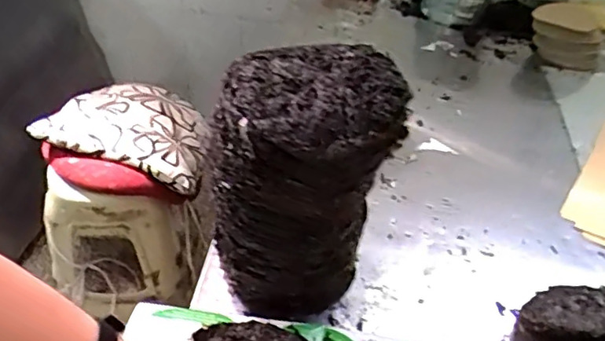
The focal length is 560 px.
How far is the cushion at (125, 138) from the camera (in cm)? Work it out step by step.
Edges: (26, 126), (198, 192)
Actual size ≈ 42.7 cm
Size in the image = sqrt((198 - 26)^2 + (192 - 126)^2) = 184 px
Depth = focal length * actual size / size in the image = 560 * 42.7 / 184 = 130.0 cm
